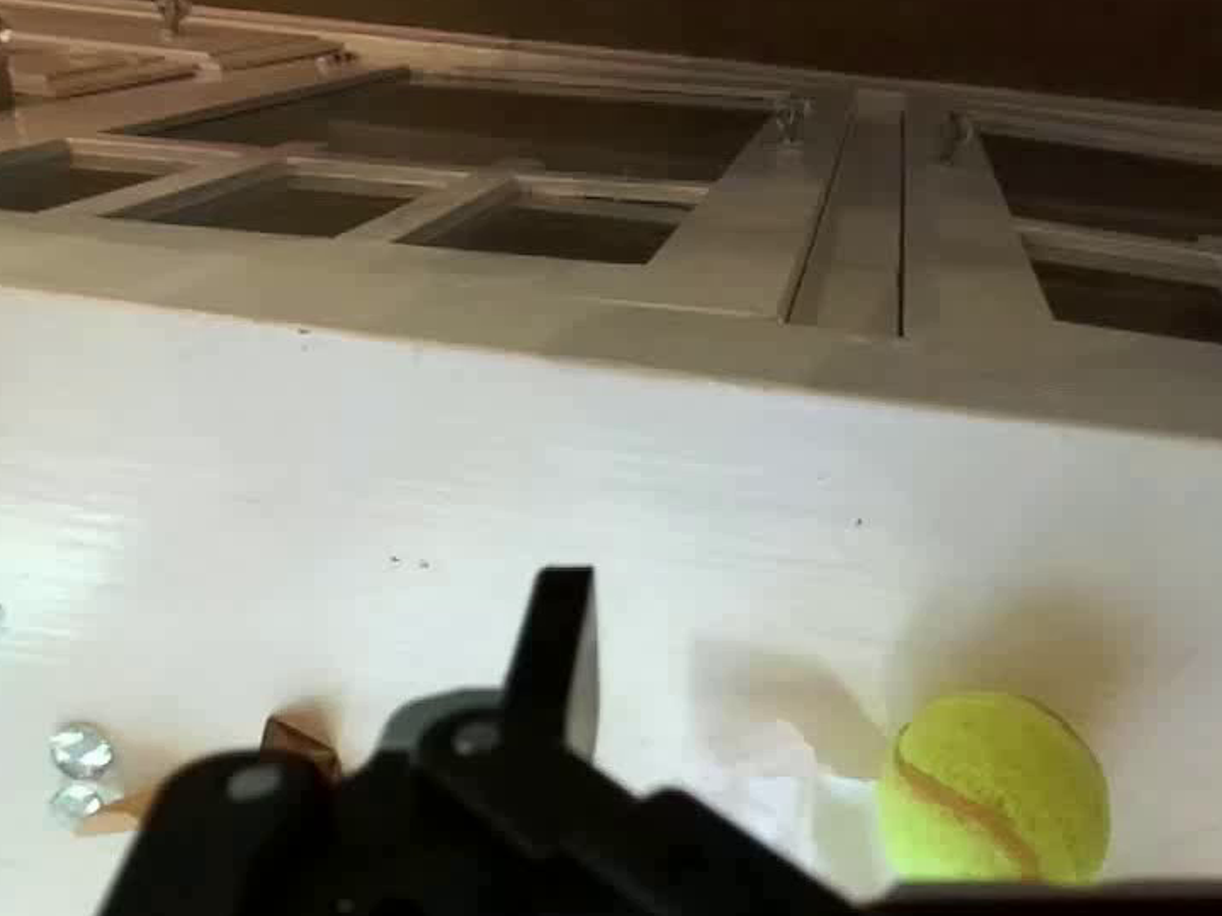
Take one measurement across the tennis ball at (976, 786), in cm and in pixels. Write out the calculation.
Physical size ≈ 6.4 cm
Edge pixels: (874, 785), (1108, 788)
Size in the image = sqrt((1108 - 874)^2 + (788 - 785)^2) = 234 px
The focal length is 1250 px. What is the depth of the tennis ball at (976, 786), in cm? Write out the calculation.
Depth = focal length * physical size / size in the image = 1250 * 6.4 / 234 = 34.2 cm
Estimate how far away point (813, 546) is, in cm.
36.0
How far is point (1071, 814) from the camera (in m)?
0.330
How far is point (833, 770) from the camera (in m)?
0.374
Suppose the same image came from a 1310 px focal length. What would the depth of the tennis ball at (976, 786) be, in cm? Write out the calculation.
Depth = focal length * physical size / size in the image = 1310 * 6.4 / 234 = 35.8 cm
